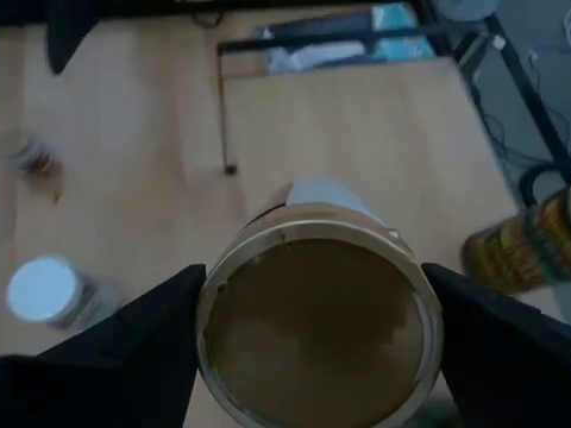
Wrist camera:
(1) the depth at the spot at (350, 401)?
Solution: 0.091 meters
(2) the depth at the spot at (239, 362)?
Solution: 0.091 meters
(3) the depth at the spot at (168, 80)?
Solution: 0.468 meters
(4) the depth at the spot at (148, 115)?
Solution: 0.446 meters
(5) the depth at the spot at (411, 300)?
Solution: 0.088 meters
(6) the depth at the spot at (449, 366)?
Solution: 0.090 meters
